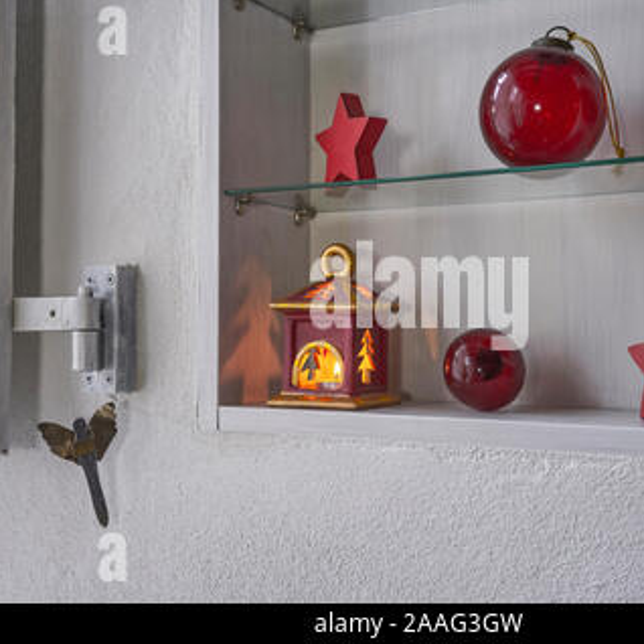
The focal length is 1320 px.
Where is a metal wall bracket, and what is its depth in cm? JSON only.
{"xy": [92, 327], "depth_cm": 113.3}
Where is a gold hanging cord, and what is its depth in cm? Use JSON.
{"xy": [604, 86], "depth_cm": 104.5}
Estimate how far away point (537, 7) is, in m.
1.088
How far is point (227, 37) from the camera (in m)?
1.076
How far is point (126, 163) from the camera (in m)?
1.173
